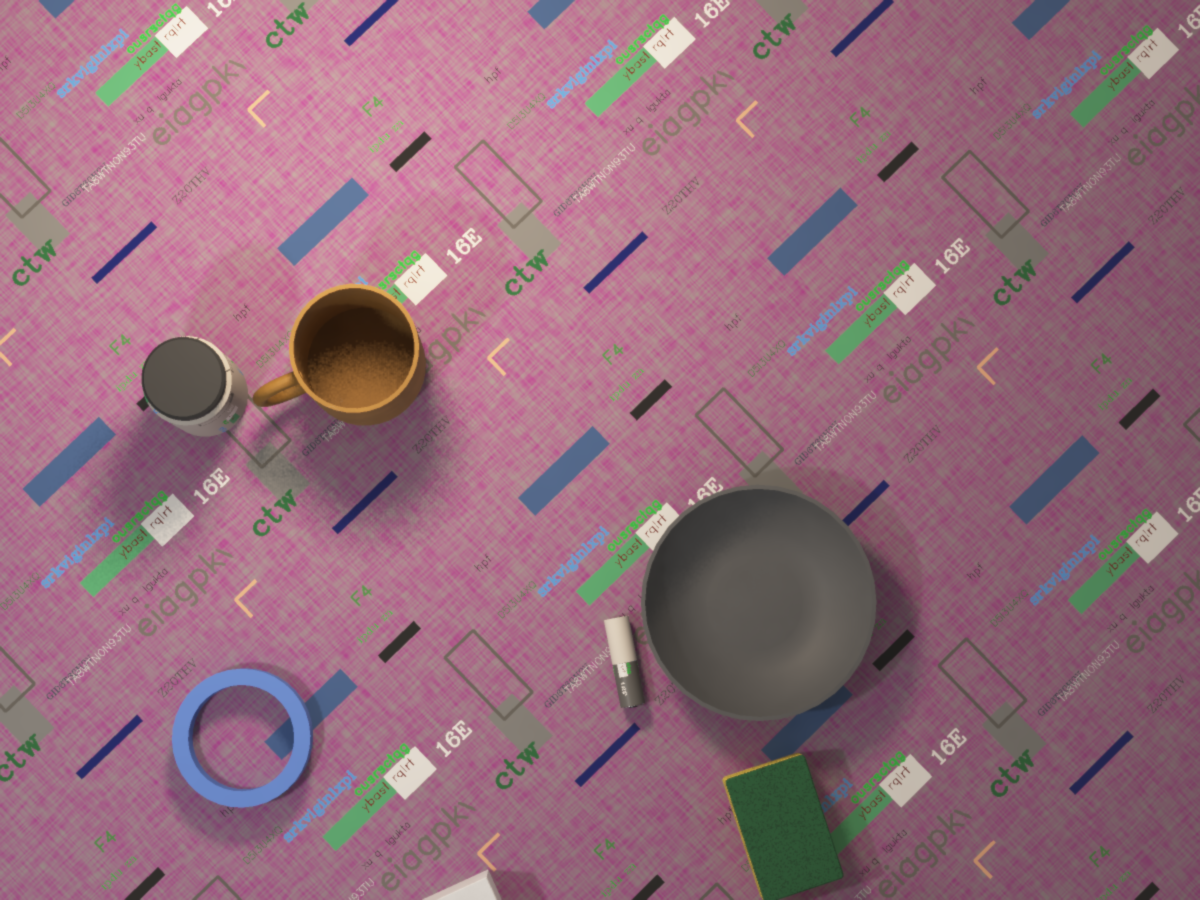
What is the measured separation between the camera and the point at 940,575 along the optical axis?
1905mm

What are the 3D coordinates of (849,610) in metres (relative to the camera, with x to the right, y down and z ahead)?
(0.181, 0.117, 1.882)

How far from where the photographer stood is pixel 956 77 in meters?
1.931

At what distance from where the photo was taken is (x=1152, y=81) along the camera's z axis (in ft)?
6.347

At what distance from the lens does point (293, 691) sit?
6.128ft

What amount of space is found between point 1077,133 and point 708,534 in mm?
408

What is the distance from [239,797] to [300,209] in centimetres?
43.2

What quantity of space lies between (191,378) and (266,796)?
0.312 m

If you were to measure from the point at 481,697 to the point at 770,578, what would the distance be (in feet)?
0.749

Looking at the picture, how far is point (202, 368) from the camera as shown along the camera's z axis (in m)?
1.773

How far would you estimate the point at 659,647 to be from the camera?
186.4 cm

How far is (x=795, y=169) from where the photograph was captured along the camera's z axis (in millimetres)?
1923

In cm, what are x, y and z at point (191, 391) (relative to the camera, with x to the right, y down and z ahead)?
(-27.9, -4.0, 177.2)

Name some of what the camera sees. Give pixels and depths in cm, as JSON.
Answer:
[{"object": "sponge", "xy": [783, 827], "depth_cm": 185.4}, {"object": "mug", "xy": [352, 357], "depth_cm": 190.1}]

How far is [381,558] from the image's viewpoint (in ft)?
6.219
